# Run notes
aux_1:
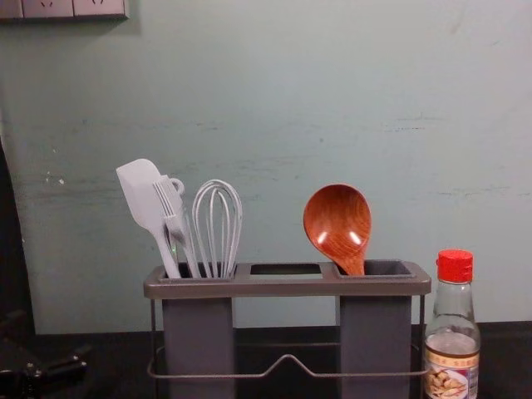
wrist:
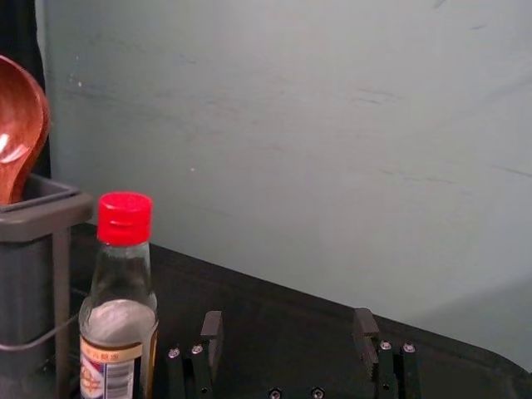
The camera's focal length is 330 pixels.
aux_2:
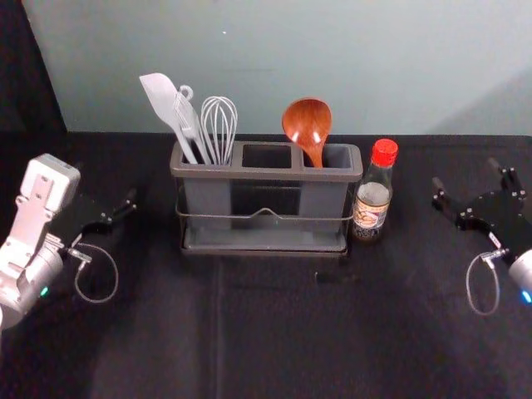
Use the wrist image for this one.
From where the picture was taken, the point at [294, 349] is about 343 mm away.
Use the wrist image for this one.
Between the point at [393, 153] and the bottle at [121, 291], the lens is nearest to the bottle at [121, 291].
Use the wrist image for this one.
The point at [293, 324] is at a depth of 381 mm.
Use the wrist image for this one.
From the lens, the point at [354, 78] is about 647 mm away.
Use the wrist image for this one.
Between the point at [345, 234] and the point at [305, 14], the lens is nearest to the point at [305, 14].
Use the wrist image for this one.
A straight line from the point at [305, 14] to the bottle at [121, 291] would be 633 mm long.
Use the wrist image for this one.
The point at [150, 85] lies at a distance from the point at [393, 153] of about 564 mm.
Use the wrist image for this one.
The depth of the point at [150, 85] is 760 mm.
